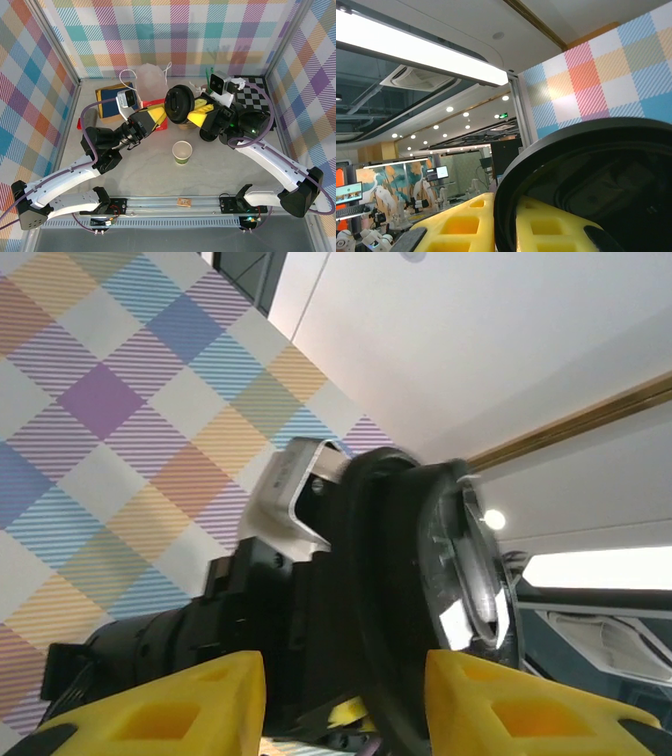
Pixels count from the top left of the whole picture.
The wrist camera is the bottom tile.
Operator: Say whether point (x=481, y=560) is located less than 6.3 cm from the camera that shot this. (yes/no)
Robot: No
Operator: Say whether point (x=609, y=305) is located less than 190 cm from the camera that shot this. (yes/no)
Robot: Yes
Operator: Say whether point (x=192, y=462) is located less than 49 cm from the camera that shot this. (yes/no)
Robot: No
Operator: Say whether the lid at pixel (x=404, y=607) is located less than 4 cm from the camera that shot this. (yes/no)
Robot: No
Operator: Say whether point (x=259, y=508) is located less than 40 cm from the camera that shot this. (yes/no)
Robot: Yes
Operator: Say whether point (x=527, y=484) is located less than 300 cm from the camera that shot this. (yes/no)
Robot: Yes
